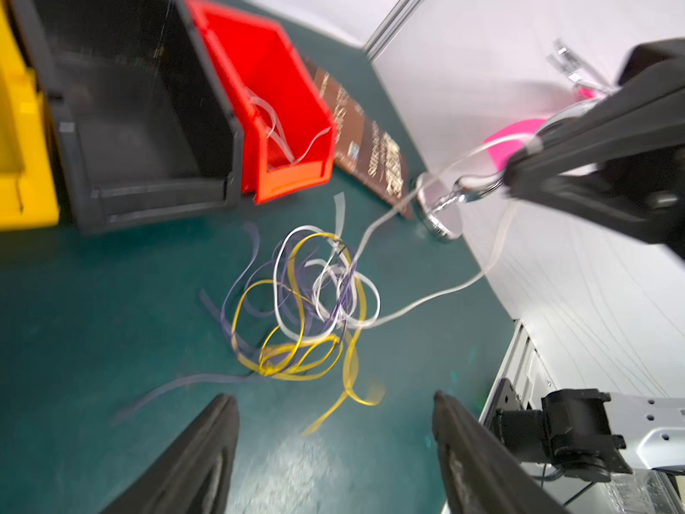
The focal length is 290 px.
> Should the hand be moved left or right to match up with the black bin at (147,131)?
A. right
B. left
B
> How far is the brown packet at (370,157) from the end effector fingertips?
A. 429 mm
B. 209 mm
A
> How far sideways, vertically and forward or back is the red plastic bin at (258,65) from the tool tip?
A. right: 97 mm, down: 117 mm and forward: 362 mm
B. right: 97 mm, up: 117 mm and forward: 362 mm
C. left: 97 mm, up: 117 mm and forward: 362 mm
D. left: 97 mm, down: 117 mm and forward: 362 mm
C
> In the approach direction, what's the distance between the fingertips and the black bin at (147,131)?
A. 227 mm
B. 86 mm
C. 139 mm
D. 53 mm
A
> Where is the black bin at (147,131) vertically relative to where my hand is pointing, in the wrist camera image?
A. up: 58 mm
B. down: 58 mm
A
